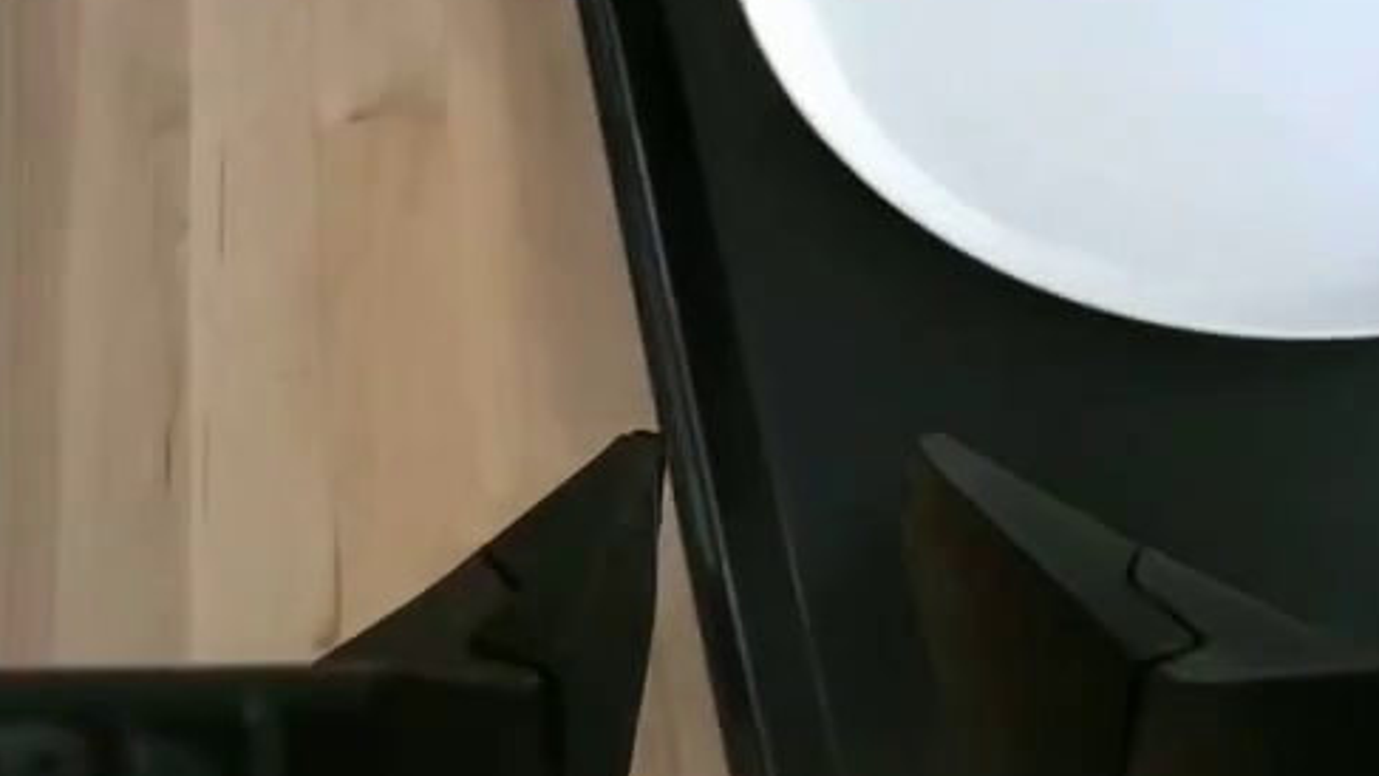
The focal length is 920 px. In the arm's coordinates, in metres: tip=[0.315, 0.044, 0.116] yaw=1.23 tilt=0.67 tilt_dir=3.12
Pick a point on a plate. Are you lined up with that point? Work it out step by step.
Plate: pixel (1207, 58)
Where the gripper would land, going straight down: (879, 539)
Gap right in the picture ≈ 0.090 m
Gap up in the picture ≈ 0.120 m
Picture right, in the arm's axes = (cos(yaw), sin(yaw)) = (cos(1.23), sin(1.23)) = (0.334, 0.942)
Picture up, in the arm's axes = (-sin(yaw), cos(yaw)) = (-0.942, 0.334)
Move = gap right × picture right + gap up × picture up = 0.090 × (0.334, 0.942) + 0.120 × (-0.942, 0.334) = (-0.083, 0.125) m
New position = tip + move = (0.315, 0.044) + (-0.083, 0.125) = (0.232, 0.169) m
Distance to move = √((-0.083)² + 0.125²) = 0.150 m
Lined up (within 0.02 m)? 0.150 ≥ 0.02, so no
